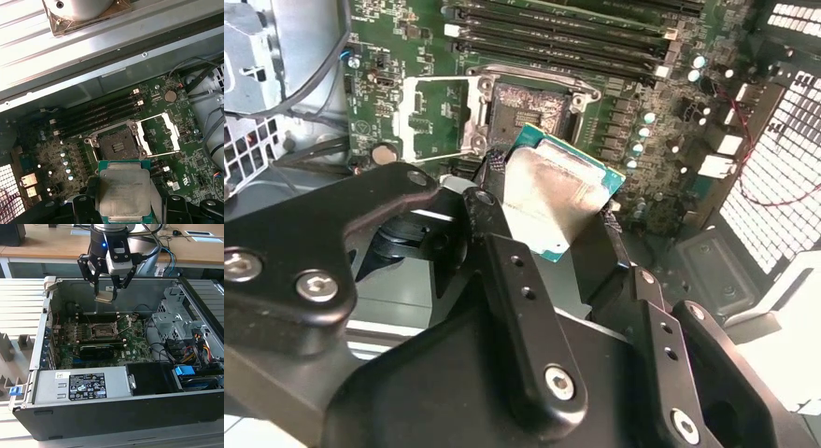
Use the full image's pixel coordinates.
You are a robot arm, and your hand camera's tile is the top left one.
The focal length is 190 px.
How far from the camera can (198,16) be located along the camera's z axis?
1.112 feet

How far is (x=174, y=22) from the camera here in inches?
13.54

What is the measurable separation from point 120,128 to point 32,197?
0.179m

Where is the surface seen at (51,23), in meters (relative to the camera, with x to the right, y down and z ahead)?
(-0.114, -0.168, 0.351)

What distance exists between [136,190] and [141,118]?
0.580 feet

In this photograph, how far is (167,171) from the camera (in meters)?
0.297

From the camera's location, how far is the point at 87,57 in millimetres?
352

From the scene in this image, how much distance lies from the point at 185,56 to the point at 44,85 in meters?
0.199

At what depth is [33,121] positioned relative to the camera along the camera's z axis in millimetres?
316

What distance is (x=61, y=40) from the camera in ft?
1.171

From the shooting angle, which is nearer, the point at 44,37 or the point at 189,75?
the point at 189,75

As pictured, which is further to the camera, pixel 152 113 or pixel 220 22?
pixel 152 113

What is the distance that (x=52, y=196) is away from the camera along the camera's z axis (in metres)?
0.308

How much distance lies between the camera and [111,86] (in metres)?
0.277

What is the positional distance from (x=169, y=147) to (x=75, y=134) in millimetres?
161

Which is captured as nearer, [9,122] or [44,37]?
[9,122]

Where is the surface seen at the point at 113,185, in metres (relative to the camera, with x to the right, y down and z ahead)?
(0.001, 0.062, 0.154)
